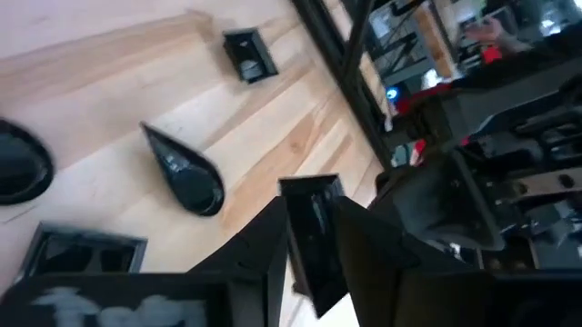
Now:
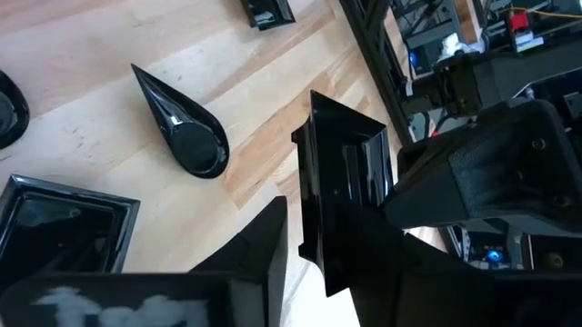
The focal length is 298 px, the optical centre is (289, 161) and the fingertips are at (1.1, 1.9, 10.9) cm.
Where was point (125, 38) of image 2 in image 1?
[134, 99]
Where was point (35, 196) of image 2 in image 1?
[58, 239]
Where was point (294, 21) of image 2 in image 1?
[278, 73]
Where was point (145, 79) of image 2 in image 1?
[149, 133]
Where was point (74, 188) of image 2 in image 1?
[90, 231]
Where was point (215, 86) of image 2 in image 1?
[212, 134]
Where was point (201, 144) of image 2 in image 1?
[199, 186]
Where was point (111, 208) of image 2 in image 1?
[121, 248]
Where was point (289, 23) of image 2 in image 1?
[274, 75]
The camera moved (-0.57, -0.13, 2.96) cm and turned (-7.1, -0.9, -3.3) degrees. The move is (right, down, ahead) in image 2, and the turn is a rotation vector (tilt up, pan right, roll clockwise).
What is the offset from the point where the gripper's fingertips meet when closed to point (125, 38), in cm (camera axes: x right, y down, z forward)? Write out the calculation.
Same point in image 1: (134, 99)
Lens distortion: small
With the camera's turn undone = (134, 99) rotated by (7.1, 0.9, 3.3) degrees = (139, 51)
Disparity in x = 139 − 125 = 14 px
Pixels from centre = 139 − 289 = -150 px
Depth = (focal length × move right − pixels from centre × move ahead) ÷ disparity = (298 × (-0.57) − (-150) × 2.96) ÷ 14 = (-169.86 − (-444)) ÷ 14 = 274.14 ÷ 14 = 19.6 cm
Right of the camera ≈ -11.0 cm
Down from the camera ≈ -8.2 cm
Offset = (right, down, depth) − fingertips = (-11.0, -8.2, 19.6) − (1.1, 1.9, 10.9) = (-12.1, -10.1, 8.7) cm
Is that point where the fingertips would close? no
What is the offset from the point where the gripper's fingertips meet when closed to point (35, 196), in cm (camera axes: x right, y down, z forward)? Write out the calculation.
Same point in image 1: (58, 239)
Lens distortion: small
With the camera's turn undone = (58, 239) rotated by (7.1, 0.9, 3.3) degrees = (67, 187)
Disparity in x = 67 − 35 = 32 px
Pixels from centre = 67 − 289 = -222 px
Depth = (focal length × move right − pixels from centre × move ahead) ÷ disparity = (298 × (-0.57) − (-222) × 2.96) ÷ 32 = (-169.86 − (-657.12)) ÷ 32 = 487.26 ÷ 32 = 15.2 cm
Right of the camera = (x − centre x) × depth ÷ focal length = (35 − 289) × 15.2 ÷ 298 = -13.0 cm
Down from the camera = (y − centre y) × depth ÷ focal length = (196 − 161) × 15.2 ÷ 298 = 1.8 cm
Offset = (right, down, depth) − fingertips = (-13.0, 1.8, 15.2) − (1.1, 1.9, 10.9) = (-14.1, -0.1, 4.3) cm
Is that point where the fingertips would close? no
